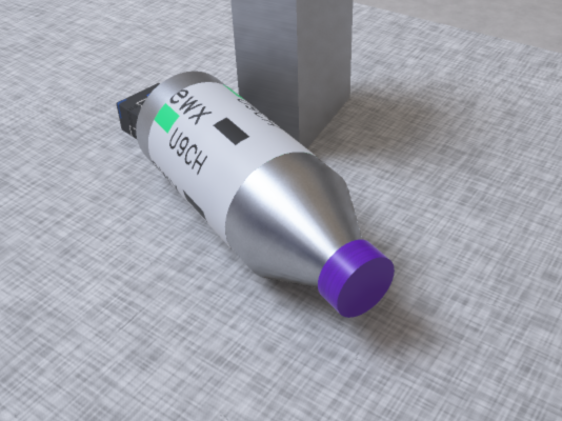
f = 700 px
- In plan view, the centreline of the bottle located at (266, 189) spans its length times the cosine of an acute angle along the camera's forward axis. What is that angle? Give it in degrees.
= 32
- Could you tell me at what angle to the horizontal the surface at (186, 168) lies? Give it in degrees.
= 67
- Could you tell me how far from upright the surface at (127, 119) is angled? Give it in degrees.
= 0
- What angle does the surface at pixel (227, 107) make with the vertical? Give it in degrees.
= 82
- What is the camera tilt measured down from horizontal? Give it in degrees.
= 40
